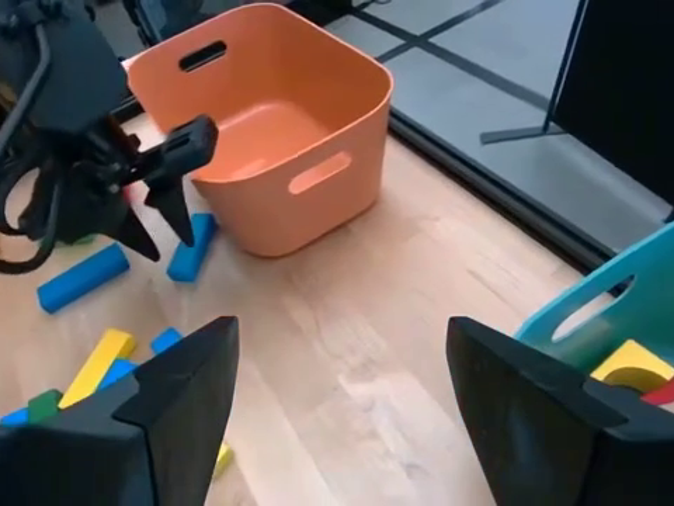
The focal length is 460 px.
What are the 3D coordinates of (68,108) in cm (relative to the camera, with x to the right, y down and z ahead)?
(-15.5, -8.3, 25.0)

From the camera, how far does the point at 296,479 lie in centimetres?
30.6

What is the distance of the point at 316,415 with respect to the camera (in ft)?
1.086

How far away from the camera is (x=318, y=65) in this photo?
483mm

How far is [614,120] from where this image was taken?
1.453 metres

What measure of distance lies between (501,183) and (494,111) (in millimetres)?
1523

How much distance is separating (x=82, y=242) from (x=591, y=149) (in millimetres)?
1612

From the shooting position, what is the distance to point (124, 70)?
0.265 m

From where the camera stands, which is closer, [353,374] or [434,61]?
[353,374]

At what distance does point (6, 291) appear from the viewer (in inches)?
17.86

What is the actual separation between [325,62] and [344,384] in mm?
323

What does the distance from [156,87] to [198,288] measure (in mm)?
235

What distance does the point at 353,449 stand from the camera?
12.35 inches

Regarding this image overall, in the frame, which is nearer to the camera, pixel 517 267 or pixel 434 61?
pixel 517 267

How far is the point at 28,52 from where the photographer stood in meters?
0.235

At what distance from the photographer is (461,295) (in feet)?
1.231

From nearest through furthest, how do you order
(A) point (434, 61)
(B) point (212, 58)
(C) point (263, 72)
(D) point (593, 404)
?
1. (D) point (593, 404)
2. (B) point (212, 58)
3. (C) point (263, 72)
4. (A) point (434, 61)

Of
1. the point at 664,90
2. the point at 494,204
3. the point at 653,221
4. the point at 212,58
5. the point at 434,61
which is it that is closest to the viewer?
the point at 494,204

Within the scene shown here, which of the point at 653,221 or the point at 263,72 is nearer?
the point at 263,72

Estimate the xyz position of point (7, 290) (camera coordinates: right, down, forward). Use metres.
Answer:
(-0.351, 0.040, 0.455)

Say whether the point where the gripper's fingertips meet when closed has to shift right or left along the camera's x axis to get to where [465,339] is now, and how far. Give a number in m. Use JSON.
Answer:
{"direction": "right", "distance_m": 0.025}

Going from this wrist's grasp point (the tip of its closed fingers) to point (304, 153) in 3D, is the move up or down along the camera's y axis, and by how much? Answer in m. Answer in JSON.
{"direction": "up", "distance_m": 0.093}

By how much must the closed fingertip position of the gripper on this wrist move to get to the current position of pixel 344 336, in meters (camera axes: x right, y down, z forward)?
(0.003, 0.048, 0.258)

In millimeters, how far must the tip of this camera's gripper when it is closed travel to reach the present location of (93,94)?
236

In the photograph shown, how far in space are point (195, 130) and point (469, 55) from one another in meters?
1.997

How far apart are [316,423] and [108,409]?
287 millimetres

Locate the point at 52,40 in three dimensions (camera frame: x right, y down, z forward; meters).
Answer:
(-0.158, -0.118, 0.239)
